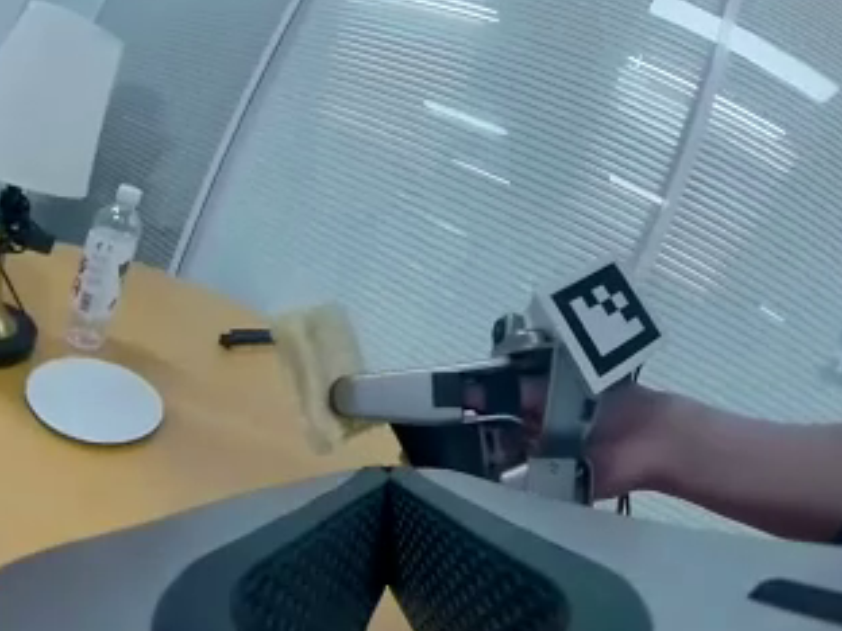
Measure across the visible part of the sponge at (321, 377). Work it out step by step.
Real size ≈ 4.3 cm
Endpoints: (292, 387), (361, 364)
Size in the image = √((361 − 292)² + (387 − 364)²) = 73 px
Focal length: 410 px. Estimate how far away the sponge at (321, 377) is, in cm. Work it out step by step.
Distance from the camera = focal length × real size ÷ size in the image = 410 × 4.3 ÷ 73 = 24.2 cm
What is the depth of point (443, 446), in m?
0.230
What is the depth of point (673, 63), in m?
0.759
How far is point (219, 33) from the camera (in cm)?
119.2
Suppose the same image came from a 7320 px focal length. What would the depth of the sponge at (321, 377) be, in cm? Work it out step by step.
Distance from the camera = focal length × real size ÷ size in the image = 7320 × 4.3 ÷ 73 = 431.2 cm
